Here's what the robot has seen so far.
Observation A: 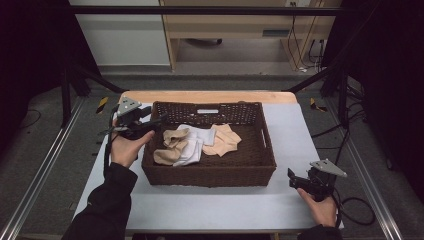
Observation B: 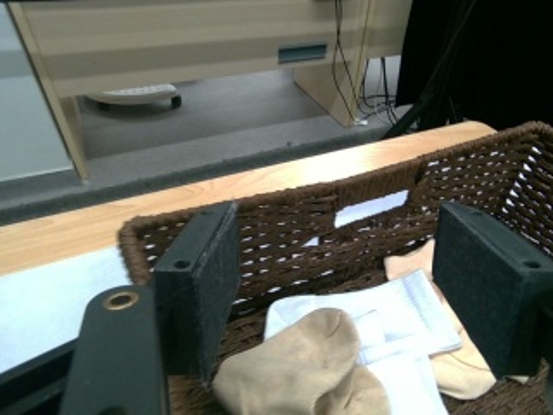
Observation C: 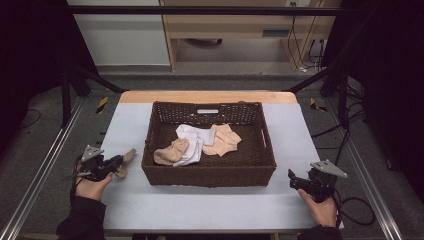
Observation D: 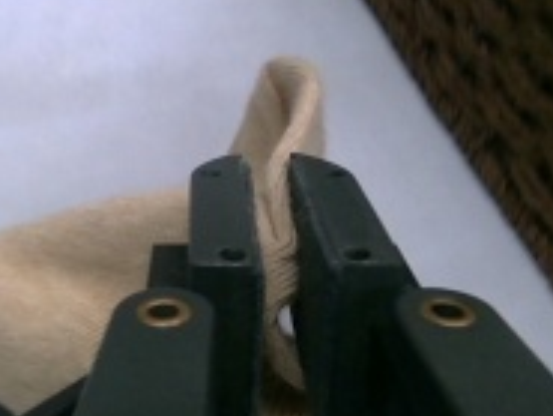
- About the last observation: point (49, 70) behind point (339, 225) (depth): 0.10m.
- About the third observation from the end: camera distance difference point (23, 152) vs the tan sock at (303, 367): 1.09m.
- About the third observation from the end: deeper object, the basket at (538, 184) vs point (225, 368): The basket at (538, 184).
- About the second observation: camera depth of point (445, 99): 1.43m.
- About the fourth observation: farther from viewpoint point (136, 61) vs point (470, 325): Point (136, 61).
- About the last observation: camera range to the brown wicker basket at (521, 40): 0.17m.
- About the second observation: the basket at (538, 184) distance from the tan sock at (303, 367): 0.30m.
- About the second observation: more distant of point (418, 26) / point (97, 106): Point (97, 106).
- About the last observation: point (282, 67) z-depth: 0.15m.
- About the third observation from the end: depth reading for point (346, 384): 0.23m.
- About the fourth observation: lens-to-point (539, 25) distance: 0.17m.
